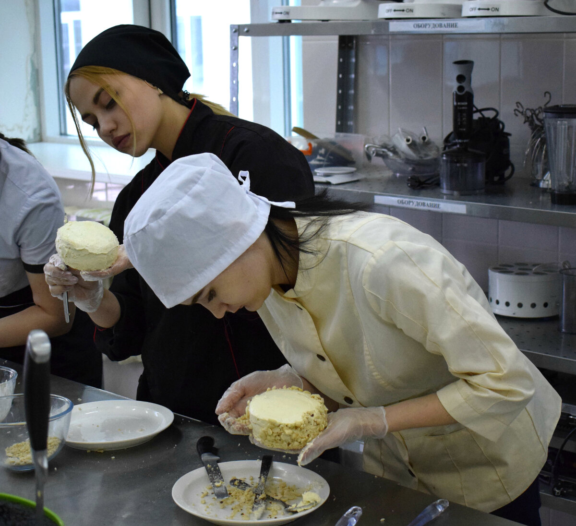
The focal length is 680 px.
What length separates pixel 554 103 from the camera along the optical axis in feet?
7.34

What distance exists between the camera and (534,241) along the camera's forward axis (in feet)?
7.63

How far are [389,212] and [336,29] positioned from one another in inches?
31.5

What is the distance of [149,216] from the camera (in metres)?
1.07

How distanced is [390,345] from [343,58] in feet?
6.02

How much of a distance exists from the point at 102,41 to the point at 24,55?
3.05 metres

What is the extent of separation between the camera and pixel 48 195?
180cm

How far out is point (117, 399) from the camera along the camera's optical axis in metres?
1.50

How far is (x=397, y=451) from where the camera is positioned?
136 centimetres

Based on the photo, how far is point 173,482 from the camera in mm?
1173

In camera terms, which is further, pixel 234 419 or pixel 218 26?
pixel 218 26

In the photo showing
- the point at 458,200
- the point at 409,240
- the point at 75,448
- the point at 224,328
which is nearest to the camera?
the point at 409,240

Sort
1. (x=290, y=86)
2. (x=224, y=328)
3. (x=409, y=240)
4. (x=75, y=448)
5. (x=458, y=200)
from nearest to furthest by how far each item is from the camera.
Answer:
(x=409, y=240) → (x=75, y=448) → (x=224, y=328) → (x=458, y=200) → (x=290, y=86)

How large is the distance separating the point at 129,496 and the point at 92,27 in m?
3.58

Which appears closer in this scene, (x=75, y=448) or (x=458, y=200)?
(x=75, y=448)

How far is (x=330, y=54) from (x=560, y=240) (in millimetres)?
1174

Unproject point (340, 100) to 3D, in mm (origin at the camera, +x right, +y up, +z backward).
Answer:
(212, 656, -2736)

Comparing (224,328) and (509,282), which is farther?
(509,282)

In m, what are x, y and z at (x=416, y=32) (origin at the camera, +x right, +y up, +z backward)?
(0.38, 0.68, -2.01)

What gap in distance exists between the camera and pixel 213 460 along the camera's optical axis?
3.94ft

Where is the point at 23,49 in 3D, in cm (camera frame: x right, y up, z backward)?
(-164, 132, -421)

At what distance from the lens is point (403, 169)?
2.42 meters

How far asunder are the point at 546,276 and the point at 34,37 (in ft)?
11.6
